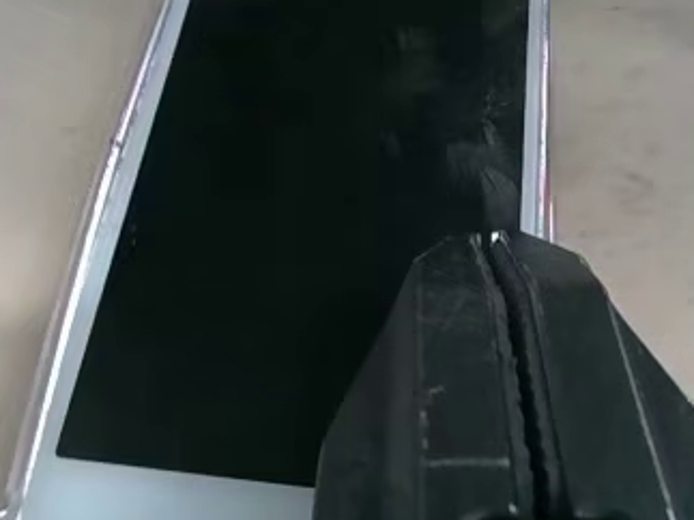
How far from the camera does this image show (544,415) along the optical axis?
63 mm

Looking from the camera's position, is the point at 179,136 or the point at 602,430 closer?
the point at 602,430

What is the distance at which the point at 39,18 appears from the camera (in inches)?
5.04

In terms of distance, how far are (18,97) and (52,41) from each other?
0.036 ft

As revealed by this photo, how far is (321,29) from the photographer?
0.415 feet

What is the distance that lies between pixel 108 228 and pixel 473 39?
60 mm

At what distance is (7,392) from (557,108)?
0.280 feet

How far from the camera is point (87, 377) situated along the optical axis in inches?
3.92

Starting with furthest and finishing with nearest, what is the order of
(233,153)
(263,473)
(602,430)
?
(233,153), (263,473), (602,430)

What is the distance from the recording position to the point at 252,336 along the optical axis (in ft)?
0.336

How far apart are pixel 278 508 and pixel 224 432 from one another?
0.010 meters

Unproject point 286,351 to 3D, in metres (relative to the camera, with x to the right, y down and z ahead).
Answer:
(-0.007, 0.011, 0.101)

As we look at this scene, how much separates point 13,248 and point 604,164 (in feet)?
0.269

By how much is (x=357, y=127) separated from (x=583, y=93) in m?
0.038

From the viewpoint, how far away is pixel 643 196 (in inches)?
4.74

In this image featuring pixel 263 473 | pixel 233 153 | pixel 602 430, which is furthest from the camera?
pixel 233 153

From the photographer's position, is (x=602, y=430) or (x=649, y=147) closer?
(x=602, y=430)

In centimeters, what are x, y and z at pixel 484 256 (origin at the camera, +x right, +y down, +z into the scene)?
(1.5, 0.0, 9.2)

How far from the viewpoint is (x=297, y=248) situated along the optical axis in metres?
0.109

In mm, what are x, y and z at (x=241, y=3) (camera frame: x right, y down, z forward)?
(-16, -39, 128)

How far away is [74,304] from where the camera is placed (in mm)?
104

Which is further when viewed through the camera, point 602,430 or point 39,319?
point 39,319

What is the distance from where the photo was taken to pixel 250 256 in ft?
0.355
